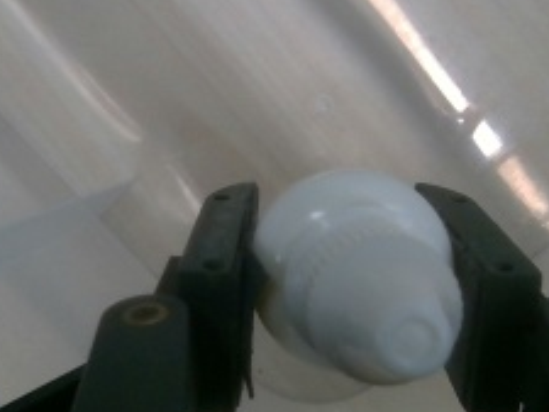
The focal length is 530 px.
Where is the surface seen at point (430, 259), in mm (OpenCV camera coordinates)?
(20, 7, 69)

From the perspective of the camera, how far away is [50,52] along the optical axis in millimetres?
146

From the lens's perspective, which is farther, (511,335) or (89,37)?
(89,37)

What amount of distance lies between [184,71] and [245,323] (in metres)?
0.09

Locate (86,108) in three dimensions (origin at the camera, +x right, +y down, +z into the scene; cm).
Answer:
(-5.3, -2.8, 15.0)

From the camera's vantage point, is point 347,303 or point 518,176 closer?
point 347,303

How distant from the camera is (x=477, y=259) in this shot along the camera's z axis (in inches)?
3.07

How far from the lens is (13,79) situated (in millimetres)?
148

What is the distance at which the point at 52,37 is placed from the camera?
0.476 ft

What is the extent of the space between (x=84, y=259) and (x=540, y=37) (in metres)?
0.14

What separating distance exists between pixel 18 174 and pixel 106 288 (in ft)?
0.14

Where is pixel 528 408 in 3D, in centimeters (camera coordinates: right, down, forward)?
(3.5, 2.8, 7.2)

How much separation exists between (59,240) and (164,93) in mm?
54

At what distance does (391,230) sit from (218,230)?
1.18 inches

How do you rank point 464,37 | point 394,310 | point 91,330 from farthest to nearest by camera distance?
point 91,330
point 464,37
point 394,310

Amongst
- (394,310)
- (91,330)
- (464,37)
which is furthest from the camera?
(91,330)

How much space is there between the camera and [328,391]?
0.17m

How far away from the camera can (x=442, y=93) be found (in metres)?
0.15

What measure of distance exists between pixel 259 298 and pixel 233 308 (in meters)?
0.01

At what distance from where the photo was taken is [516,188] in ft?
0.50

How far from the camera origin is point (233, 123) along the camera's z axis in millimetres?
150

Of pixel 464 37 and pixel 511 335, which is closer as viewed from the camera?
pixel 511 335

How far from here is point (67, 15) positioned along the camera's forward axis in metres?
0.14
